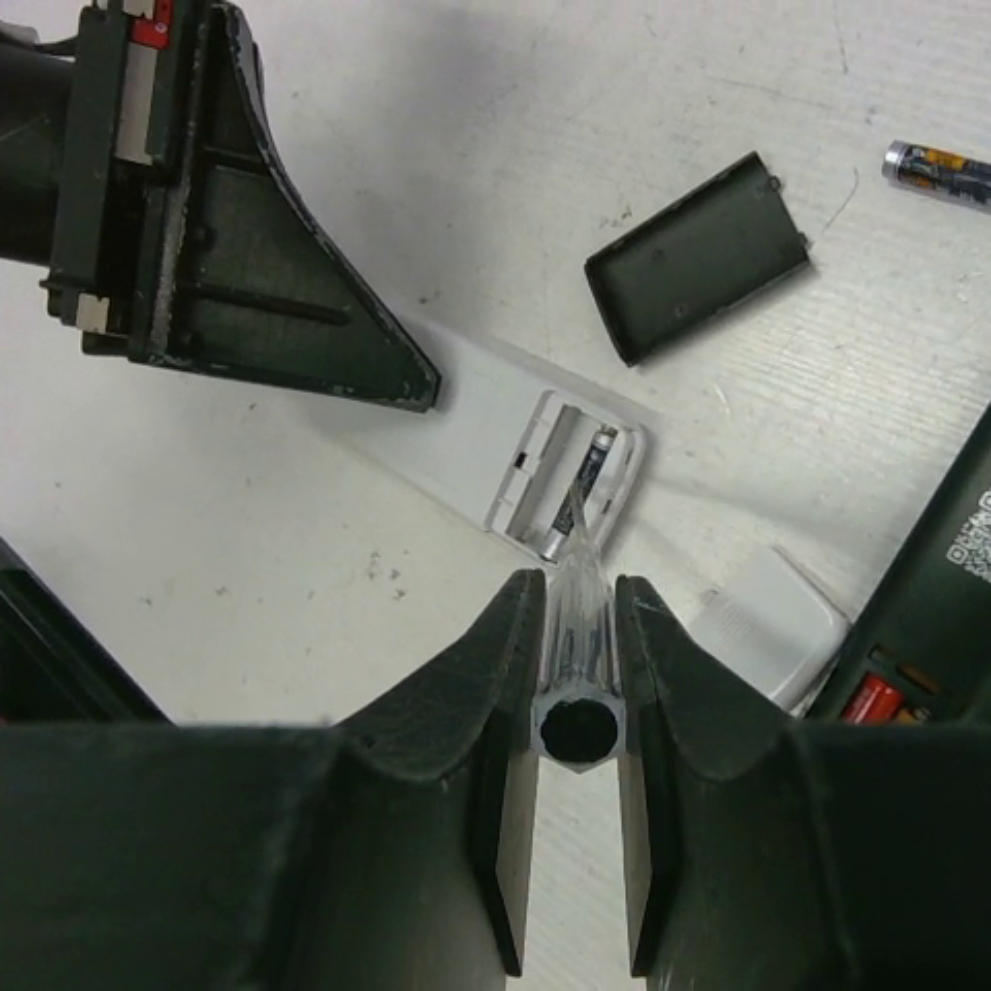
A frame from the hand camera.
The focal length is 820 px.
Should the camera pan left to bring the red battery located at (x=876, y=702) to the centre of the shot?
=> no
Would swinging the camera left bring the small black cover located at (x=725, y=242) closer to the middle of the image?
=> no
